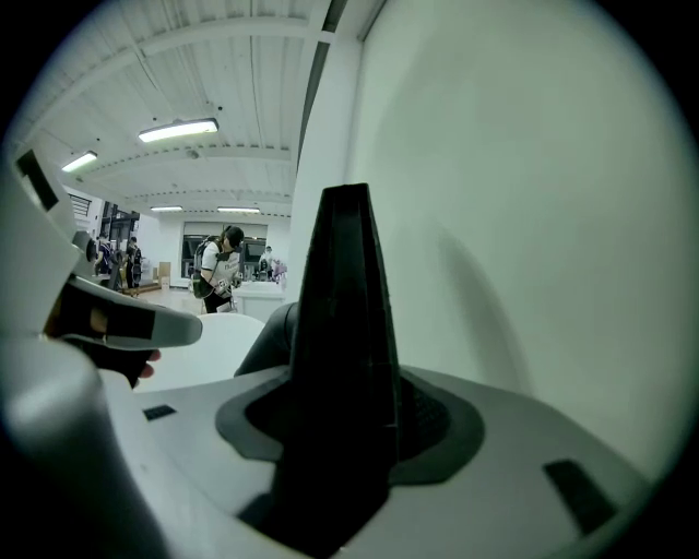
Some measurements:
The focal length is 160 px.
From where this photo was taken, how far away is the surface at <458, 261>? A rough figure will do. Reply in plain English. The depth of the surface at <458, 261> is 129 millimeters.
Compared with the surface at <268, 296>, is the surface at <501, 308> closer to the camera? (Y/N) Y.
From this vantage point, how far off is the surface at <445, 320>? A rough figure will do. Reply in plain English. The camera's distance to the surface at <445, 320> comes out to 138 millimeters.
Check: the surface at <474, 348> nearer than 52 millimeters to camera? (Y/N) N.
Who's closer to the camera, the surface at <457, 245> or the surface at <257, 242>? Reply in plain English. Out of the surface at <457, 245> and the surface at <257, 242>, closest to the camera is the surface at <457, 245>.
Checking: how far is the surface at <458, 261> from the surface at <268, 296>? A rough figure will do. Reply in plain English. Between the surface at <458, 261> and the surface at <268, 296>, the distance is 1574 millimeters.
